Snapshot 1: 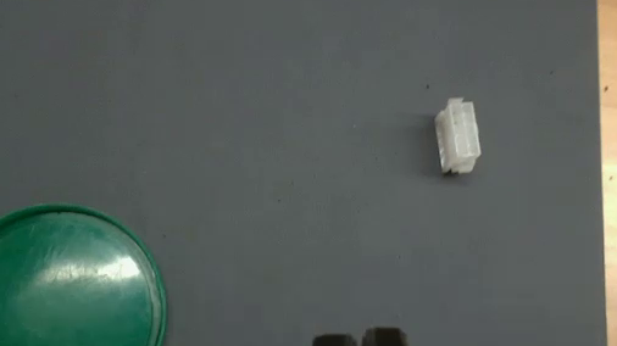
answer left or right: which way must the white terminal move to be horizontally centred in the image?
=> left
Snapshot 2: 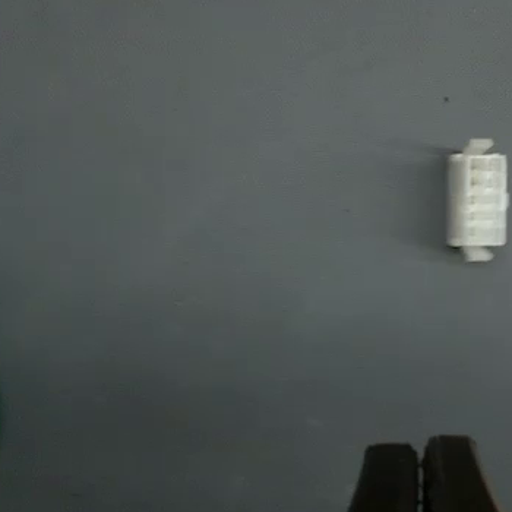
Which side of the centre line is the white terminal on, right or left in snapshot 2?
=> right
